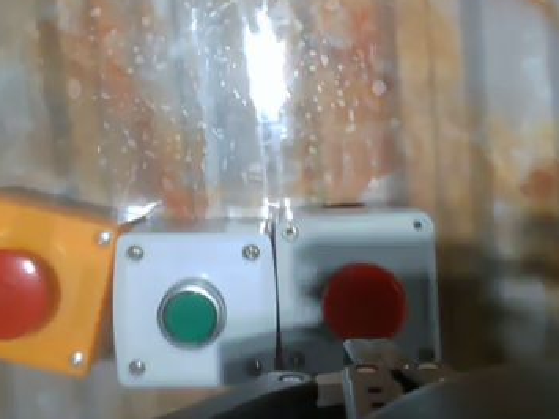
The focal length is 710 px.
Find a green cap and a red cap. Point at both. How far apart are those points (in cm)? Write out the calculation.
Green cap: at (188, 318), depth ≈ 31.2 cm
Red cap: at (7, 279), depth ≈ 31.2 cm
Gap in the image plane ≈ 8.1 cm
Depth gap = 31.2 - 31.2 = 0.0 cm
Straight-line distance = √(gap in the image plane² + depth gap²) = √(8.1² + 0.0²) = 8.1 cm
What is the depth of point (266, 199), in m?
0.39
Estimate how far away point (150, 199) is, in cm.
39.5
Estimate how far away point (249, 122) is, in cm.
39.1
